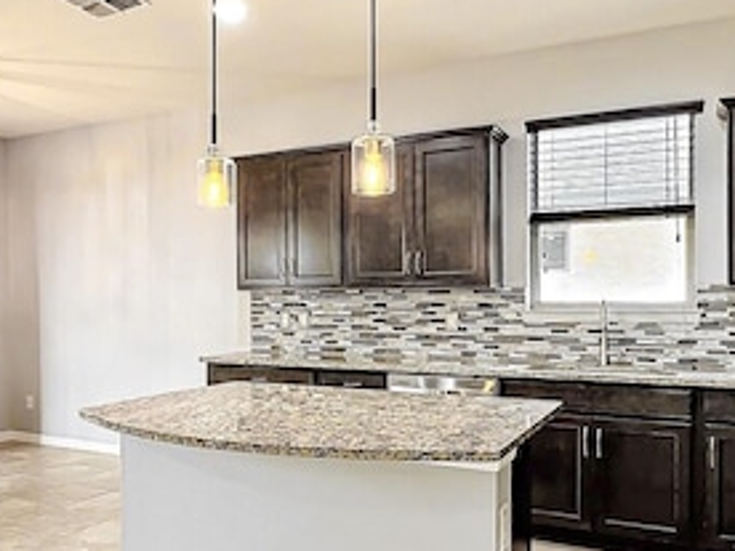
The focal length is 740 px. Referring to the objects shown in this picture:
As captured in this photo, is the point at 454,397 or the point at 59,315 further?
the point at 59,315

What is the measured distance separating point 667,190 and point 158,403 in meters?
3.09

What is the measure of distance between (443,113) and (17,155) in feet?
13.3

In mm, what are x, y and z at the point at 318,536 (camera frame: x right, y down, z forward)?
(-164, 815, 2284)

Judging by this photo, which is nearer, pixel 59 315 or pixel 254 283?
pixel 254 283

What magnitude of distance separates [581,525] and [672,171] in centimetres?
200

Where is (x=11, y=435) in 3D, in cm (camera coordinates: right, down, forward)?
(-331, 148, 656)

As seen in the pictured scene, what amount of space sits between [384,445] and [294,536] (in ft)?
1.87

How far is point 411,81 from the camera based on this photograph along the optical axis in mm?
5025

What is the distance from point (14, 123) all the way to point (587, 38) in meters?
4.51

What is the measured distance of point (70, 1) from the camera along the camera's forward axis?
145 inches

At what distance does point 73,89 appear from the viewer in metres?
5.15

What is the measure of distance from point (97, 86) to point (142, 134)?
89cm

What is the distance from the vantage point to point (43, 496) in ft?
15.4

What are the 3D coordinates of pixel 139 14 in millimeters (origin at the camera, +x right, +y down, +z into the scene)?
(-1219, -1374, 3877)

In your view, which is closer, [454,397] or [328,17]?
[454,397]

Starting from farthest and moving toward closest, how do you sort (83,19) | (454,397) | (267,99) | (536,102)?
1. (267,99)
2. (536,102)
3. (83,19)
4. (454,397)

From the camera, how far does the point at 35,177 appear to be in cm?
648

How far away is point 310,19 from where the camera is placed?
159 inches

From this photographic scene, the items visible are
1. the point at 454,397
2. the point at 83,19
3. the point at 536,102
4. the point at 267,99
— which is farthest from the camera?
the point at 267,99

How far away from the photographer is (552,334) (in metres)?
4.53

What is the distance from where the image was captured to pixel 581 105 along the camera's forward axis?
453 cm

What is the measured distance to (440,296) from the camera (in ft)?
16.0
